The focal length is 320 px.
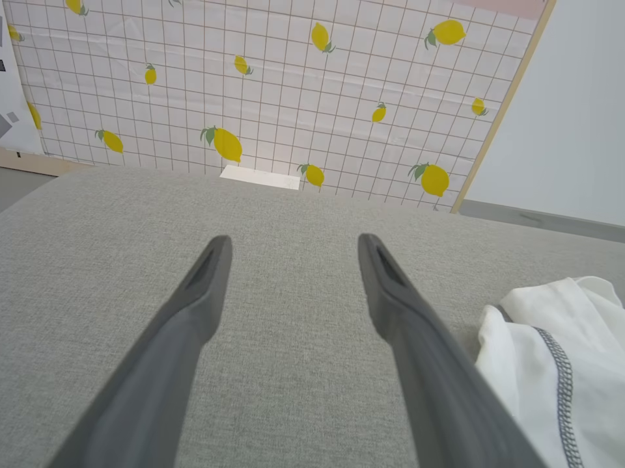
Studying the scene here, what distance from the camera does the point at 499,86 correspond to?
2.642 feet

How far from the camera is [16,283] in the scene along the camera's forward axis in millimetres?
224

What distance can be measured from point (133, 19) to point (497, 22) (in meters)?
0.850

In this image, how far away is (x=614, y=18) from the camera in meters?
0.869

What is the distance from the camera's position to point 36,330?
0.196m

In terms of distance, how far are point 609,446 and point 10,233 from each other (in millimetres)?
465

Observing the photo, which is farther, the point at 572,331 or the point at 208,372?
the point at 572,331

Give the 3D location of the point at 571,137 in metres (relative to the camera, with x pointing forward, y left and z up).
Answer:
(1.070, -0.826, 0.309)

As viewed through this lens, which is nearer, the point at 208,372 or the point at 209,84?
the point at 208,372

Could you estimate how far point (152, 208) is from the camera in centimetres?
32.8

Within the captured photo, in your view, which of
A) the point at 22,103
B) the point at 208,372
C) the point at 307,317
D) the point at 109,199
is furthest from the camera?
the point at 22,103

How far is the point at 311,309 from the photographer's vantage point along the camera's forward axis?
0.251 meters

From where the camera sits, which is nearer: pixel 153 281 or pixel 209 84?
pixel 153 281

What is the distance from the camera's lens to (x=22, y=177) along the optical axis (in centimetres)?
94.9

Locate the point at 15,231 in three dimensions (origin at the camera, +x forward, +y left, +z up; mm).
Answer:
(271, 278, 2)

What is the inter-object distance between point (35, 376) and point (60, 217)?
184 millimetres

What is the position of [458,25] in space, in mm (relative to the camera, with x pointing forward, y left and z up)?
(733, -329, 475)

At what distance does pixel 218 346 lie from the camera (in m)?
0.211

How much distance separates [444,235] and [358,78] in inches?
22.40

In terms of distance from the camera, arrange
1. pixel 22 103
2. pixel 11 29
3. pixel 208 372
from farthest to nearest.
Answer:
pixel 22 103 > pixel 11 29 > pixel 208 372

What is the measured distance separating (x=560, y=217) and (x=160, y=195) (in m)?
1.408

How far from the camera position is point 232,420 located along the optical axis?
179 millimetres

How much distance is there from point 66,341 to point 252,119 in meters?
0.769
